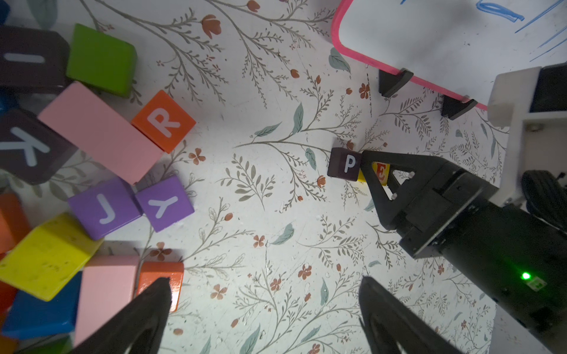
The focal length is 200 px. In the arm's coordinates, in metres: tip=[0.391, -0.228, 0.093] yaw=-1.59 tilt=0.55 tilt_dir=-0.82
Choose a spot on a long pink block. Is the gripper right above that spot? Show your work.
Long pink block: pixel (101, 131)
Spot straight below the gripper: (228, 226)
Offset right in the image: about -0.081 m
Offset up in the image: about 0.073 m
Image right, in the arm's axes = (cos(yaw), sin(yaw)) = (cos(-1.59), sin(-1.59)) = (-0.019, -1.000)
Image up, in the arm's axes = (-sin(yaw), cos(yaw)) = (1.000, -0.019)
Move = offset right * image right + offset up * image up = -0.081 * (-0.019, -1.000) + 0.073 * (1.000, -0.019) = (0.075, 0.080) m
New position = tip + move = (0.391, -0.228) + (0.075, 0.080) = (0.466, -0.148) m
Distance to move = sqrt(0.075^2 + 0.080^2) = 0.110 m
Lined up (within 0.02 m)? 0.110 >= 0.02, so no
